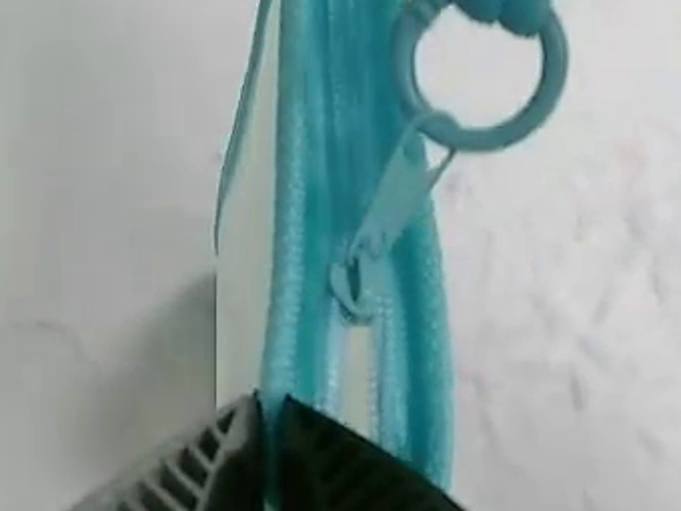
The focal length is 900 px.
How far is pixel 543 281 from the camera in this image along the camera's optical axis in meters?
0.337

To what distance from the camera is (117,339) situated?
1.120 ft

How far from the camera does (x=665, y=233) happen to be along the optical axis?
1.115 ft

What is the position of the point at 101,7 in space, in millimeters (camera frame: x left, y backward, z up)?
(104, -390, 108)

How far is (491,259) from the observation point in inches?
13.44

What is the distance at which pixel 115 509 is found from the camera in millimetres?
103

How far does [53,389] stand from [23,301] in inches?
1.48

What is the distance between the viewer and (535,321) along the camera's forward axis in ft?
1.091

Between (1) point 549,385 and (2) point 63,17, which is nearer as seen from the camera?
(1) point 549,385

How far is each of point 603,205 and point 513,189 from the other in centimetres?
3.4

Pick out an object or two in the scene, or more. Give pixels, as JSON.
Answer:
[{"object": "teal pouch", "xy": [317, 153]}]

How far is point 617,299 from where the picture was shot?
333 mm

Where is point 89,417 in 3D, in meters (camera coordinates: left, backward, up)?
(0.093, -0.333, -0.060)

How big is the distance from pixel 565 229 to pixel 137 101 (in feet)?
0.593

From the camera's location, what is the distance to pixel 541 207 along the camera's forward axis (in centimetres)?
34.7

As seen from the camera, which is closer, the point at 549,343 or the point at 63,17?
the point at 549,343

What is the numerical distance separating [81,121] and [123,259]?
0.213ft
